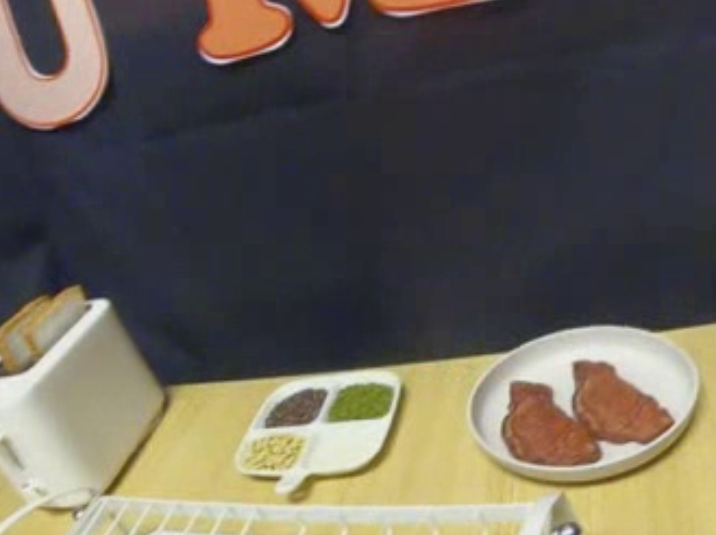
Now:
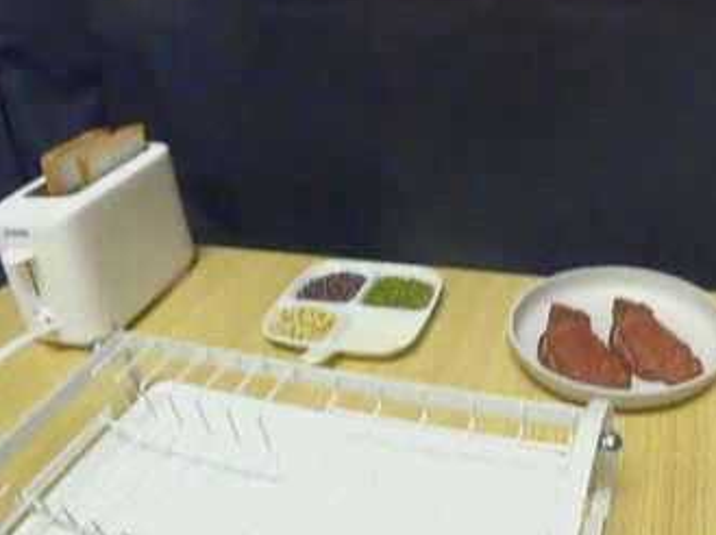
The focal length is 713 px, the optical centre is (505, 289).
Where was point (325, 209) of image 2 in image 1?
[282, 326]
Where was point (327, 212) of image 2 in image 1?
[285, 327]
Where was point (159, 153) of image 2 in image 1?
[102, 309]
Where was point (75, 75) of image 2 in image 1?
[16, 234]
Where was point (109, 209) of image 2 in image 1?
[65, 377]
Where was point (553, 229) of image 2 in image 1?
[505, 301]
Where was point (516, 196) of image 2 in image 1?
[457, 274]
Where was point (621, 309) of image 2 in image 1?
[581, 373]
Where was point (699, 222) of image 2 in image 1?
[652, 258]
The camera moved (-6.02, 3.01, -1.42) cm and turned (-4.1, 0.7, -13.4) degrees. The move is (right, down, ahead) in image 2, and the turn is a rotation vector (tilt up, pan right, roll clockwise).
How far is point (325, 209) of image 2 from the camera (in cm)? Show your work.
Same point in image 1: (282, 326)
Lens distortion: too large to triangulate
Depth ≈ 84.9 cm
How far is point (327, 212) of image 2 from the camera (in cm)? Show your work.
Same point in image 1: (285, 327)
Lens distortion: too large to triangulate
Depth ≈ 84.8 cm
